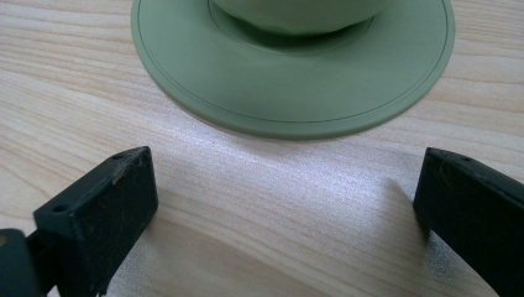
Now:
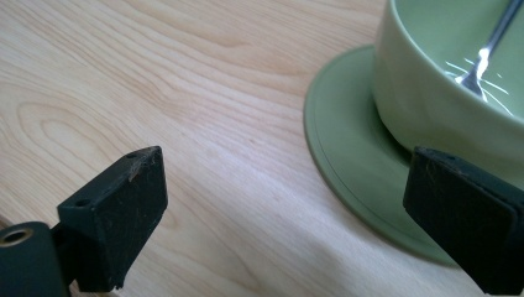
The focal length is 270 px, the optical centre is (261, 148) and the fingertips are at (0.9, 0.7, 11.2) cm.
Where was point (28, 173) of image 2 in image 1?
out of view
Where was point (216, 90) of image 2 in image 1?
[24, 15]
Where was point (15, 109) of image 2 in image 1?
out of view
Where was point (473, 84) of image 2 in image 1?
out of view
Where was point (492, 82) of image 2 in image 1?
out of view
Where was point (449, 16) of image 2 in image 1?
out of view
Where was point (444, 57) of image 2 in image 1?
out of view
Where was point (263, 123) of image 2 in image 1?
[84, 38]
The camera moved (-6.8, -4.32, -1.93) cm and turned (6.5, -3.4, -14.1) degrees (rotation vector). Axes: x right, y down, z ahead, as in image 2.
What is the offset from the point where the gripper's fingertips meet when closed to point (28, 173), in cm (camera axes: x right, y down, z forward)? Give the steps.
Match in image 1: out of view, so can't triangulate
Depth by eye ≈ 13.8 cm
Right of the camera ≈ -12.1 cm
Down from the camera ≈ 1.3 cm
Offset = (right, down, depth) − fingertips = (-12.1, 1.3, 13.8) − (0.9, 0.7, 11.2) = (-13.0, 0.6, 2.6) cm
Between the fingers? no
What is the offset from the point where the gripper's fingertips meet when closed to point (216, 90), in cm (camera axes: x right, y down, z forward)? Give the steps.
Match in image 1: (24, 15)
Lens distortion: small
With the camera's turn undone = (24, 15) rotated by (-6.5, 3.4, 14.1) degrees = (94, 10)
Parallax in x = 94 − 216 = -122 px
Pixels from centre = 94 − 261 = -167 px
Depth = (focal length × move right − pixels from centre × move ahead) / parallax = (270 × (-6.8) − (-167) × (-1.93)) / (-122) = (-1836 − 322.31) / (-122) = -2158.31 / (-122) = 17.7 cm
Right of the camera = (x − centre x) × depth / focal length = (216 − 261) × 17.7 / 270 = -3.0 cm
Down from the camera = (y − centre y) × depth / focal length = (90 − 148) × 17.7 / 270 = -3.8 cm
Offset = (right, down, depth) − fingertips = (-3.0, -3.8, 17.7) − (0.9, 0.7, 11.2) = (-3.9, -4.5, 6.5) cm
Between the fingers? no
